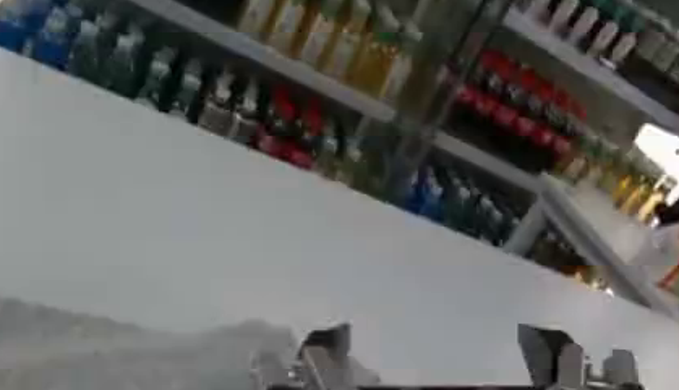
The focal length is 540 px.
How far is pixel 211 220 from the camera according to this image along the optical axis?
0.434 meters

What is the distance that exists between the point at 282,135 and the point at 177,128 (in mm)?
813

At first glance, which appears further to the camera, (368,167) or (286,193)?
(368,167)

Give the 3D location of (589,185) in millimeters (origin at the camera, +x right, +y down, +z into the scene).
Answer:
(622, -25, 1266)

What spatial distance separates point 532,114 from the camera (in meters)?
1.425

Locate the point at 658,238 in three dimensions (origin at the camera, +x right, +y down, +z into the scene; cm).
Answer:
(64.6, 8.8, 100.6)

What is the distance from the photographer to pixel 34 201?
36.2cm

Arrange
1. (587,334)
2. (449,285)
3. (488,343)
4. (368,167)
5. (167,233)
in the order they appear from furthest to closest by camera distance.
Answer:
(368,167) > (587,334) > (449,285) > (488,343) > (167,233)

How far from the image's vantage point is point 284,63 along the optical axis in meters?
1.259

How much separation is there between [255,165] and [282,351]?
0.832 ft

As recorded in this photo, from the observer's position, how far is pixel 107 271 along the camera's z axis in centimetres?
33.7

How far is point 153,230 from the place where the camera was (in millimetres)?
390

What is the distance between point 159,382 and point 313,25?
1.088m

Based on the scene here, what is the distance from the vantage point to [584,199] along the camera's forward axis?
1230 mm

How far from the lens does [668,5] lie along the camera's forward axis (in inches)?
61.86

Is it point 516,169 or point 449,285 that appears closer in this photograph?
point 449,285

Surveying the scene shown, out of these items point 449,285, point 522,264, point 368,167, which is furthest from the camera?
point 368,167

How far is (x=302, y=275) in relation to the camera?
0.426 m

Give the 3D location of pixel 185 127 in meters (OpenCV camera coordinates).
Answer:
(-0.149, -0.067, 0.552)

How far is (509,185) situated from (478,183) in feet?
0.408

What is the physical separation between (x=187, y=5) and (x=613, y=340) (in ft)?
3.437

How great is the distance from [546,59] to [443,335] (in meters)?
1.441

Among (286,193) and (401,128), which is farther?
(401,128)
